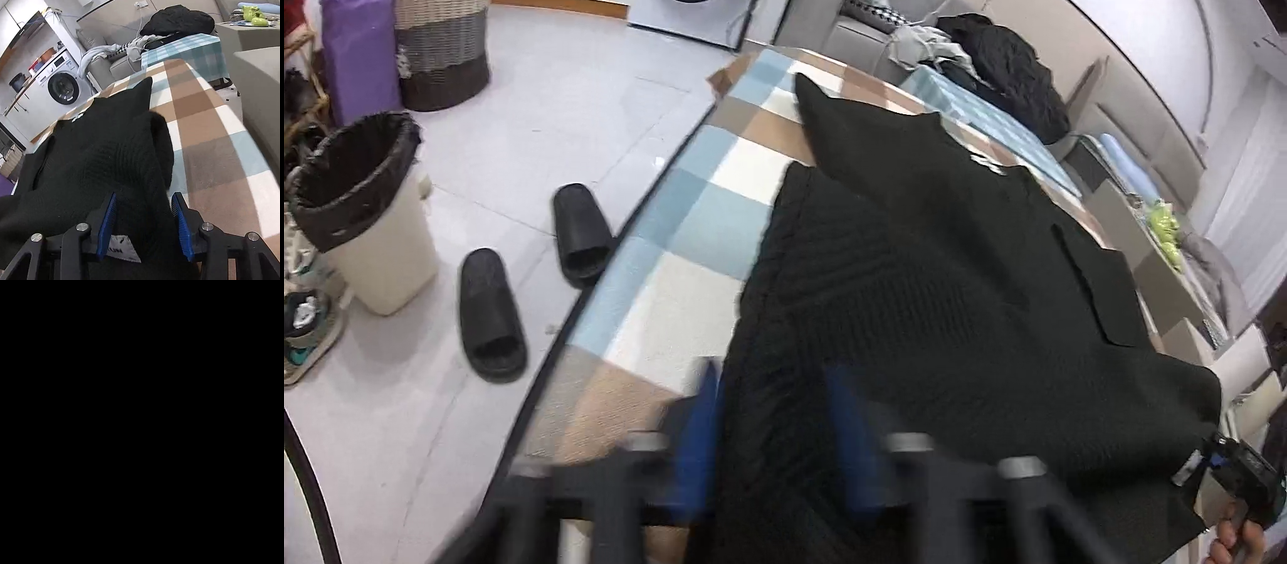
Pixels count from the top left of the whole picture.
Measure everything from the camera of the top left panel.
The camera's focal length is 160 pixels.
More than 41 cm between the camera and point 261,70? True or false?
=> false
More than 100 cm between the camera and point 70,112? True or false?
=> false
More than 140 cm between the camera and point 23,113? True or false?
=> true
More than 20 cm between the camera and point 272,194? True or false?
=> false
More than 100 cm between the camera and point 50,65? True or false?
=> true
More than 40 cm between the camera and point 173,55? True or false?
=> true
